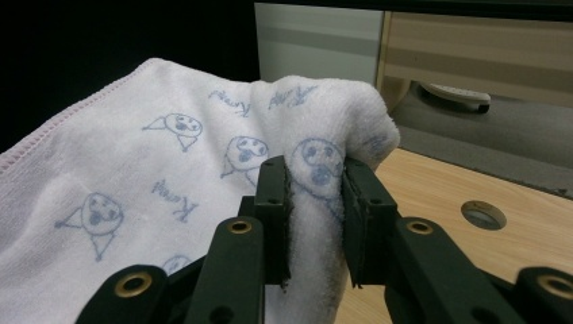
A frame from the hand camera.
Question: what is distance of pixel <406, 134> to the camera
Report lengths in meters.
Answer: Somewhere near 1.515 m.

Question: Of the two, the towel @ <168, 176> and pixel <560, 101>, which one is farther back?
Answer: I think pixel <560, 101>.

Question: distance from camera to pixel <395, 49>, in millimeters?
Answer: About 1292 mm from the camera.

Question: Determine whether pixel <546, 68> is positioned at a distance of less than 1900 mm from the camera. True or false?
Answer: true

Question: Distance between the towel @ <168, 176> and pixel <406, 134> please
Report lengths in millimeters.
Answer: 1548 mm

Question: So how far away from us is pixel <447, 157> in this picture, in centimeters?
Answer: It's 135.4 cm away.

